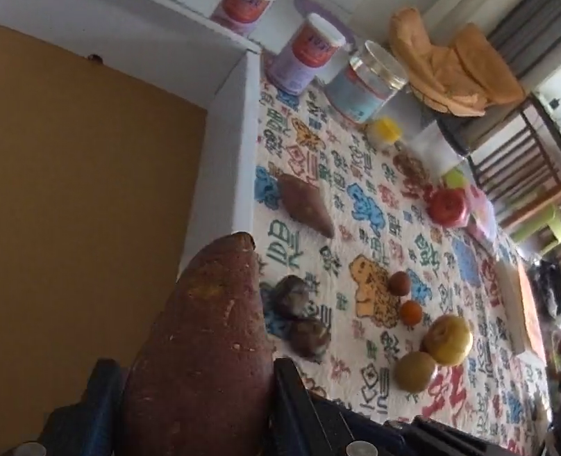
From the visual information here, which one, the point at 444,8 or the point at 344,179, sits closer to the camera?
the point at 344,179

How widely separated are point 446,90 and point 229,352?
2.141m

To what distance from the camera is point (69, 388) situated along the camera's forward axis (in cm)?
24.6

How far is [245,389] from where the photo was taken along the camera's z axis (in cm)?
9.9

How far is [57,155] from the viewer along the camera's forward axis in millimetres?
332

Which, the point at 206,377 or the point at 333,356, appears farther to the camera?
the point at 333,356

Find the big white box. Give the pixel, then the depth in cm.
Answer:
[239,133], 34.7 cm

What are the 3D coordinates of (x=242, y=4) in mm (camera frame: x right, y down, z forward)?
(-38, -303, 526)

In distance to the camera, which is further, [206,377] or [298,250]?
[298,250]

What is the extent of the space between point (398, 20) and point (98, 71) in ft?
6.625

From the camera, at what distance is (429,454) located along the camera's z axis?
0.160 meters

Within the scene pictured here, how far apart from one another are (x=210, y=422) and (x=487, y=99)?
2630 millimetres

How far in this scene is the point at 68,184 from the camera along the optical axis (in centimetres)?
32.4

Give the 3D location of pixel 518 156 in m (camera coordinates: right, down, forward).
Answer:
(1.433, -0.438, 2.250)

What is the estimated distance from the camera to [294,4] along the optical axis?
7.784 ft

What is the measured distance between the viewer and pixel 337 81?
2.140ft

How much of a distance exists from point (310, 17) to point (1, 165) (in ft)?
1.474

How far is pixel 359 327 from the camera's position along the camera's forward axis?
0.461m

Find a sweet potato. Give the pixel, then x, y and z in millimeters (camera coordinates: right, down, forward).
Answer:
(198, 397), at (-18, 39, 93)
